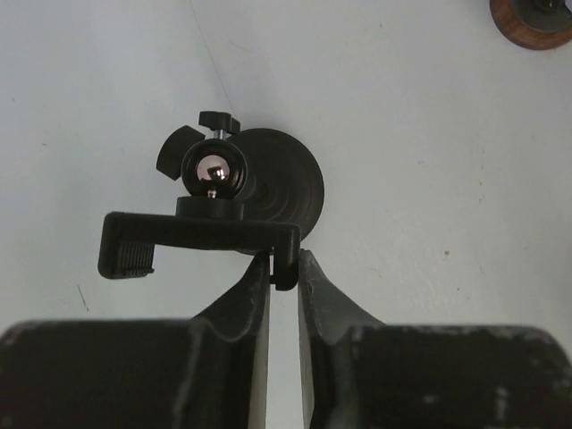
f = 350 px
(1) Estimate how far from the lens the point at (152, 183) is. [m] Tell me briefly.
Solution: Approximately 0.314 m.
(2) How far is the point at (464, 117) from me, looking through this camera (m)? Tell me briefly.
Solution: 0.318 m from the camera.
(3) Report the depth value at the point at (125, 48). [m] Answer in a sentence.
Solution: That's 0.313 m.
